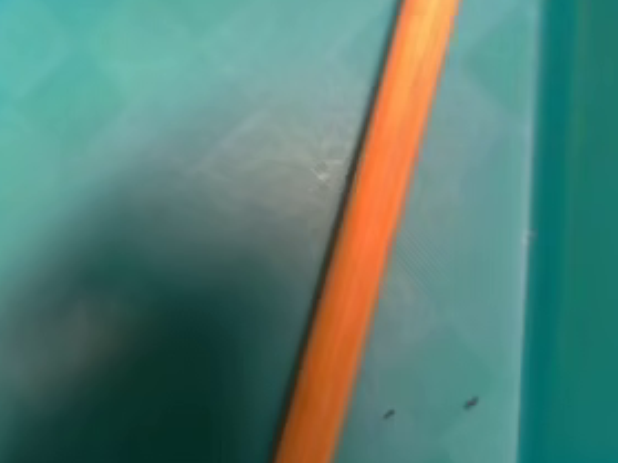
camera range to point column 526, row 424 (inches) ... 4.1
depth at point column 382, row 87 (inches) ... 4.1
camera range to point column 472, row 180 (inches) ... 4.2
